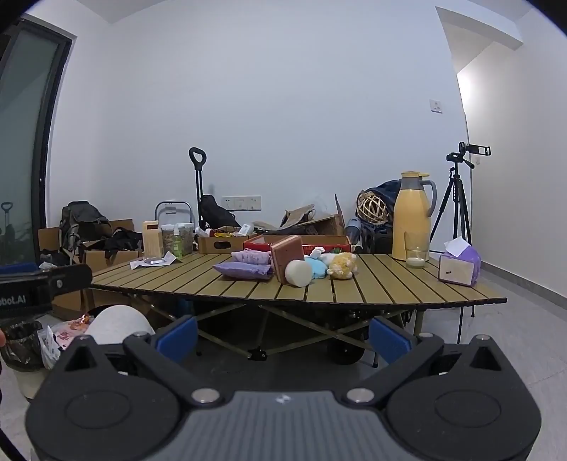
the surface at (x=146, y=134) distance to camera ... 158.6 centimetres
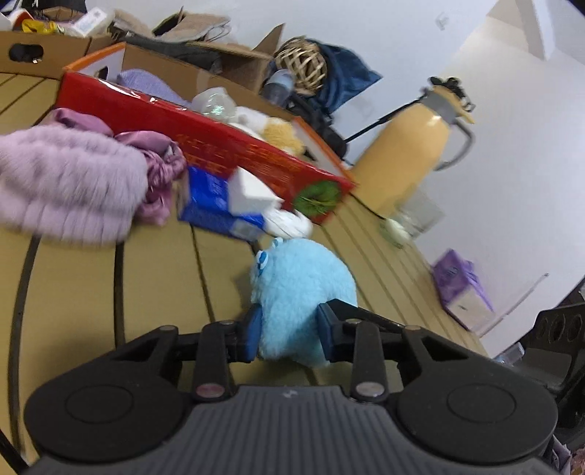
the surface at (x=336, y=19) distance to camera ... 78.9 centimetres
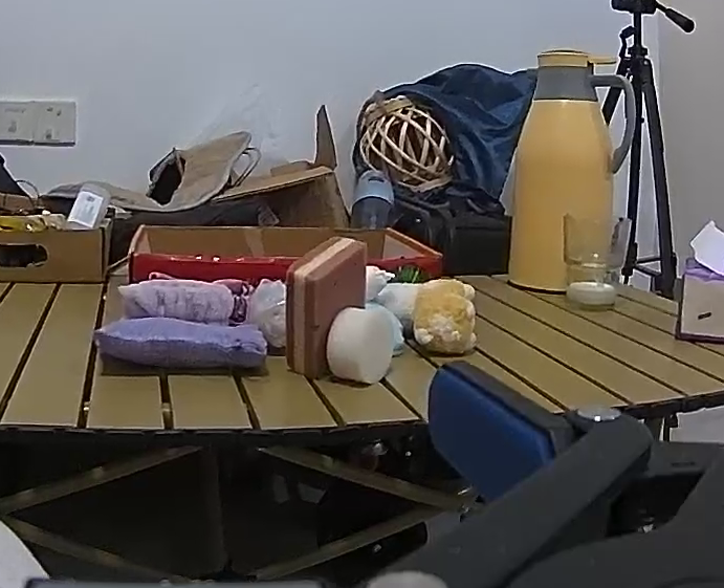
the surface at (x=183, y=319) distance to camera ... 69.0 centimetres
